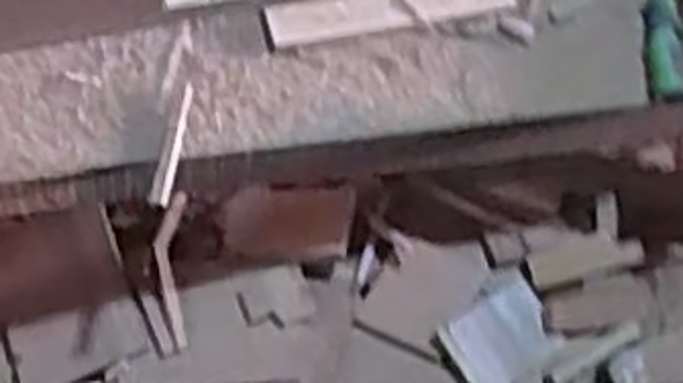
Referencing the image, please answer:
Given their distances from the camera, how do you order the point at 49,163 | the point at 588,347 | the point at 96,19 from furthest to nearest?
the point at 588,347 > the point at 49,163 > the point at 96,19

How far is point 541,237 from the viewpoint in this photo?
4.094 feet

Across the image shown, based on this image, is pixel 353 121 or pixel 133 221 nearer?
pixel 353 121

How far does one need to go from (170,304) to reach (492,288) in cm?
31.2

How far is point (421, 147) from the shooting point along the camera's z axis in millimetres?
1078

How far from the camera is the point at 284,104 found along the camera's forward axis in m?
1.057

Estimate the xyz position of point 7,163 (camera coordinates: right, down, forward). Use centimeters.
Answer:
(-27.1, -2.3, 101.3)

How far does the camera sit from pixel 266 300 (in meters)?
1.236

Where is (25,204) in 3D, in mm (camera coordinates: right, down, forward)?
(-260, 11, 1029)

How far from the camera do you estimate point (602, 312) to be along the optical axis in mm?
1214

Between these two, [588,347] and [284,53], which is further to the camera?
[588,347]

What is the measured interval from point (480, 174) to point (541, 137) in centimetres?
15.6

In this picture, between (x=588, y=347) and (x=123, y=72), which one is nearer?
(x=123, y=72)

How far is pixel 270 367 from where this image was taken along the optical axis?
120.9 centimetres

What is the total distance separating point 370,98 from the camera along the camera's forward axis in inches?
42.12

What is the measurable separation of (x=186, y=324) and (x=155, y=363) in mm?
49

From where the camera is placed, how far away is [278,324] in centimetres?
122.3

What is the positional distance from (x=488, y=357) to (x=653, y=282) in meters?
0.173

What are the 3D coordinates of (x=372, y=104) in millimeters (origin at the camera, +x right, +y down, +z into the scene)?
(25, -72, 1068)

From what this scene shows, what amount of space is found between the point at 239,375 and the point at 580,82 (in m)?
0.420

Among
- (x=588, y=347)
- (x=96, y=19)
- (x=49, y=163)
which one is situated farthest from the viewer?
(x=588, y=347)

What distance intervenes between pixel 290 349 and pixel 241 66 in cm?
29.9

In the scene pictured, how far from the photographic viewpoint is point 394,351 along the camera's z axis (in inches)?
47.16
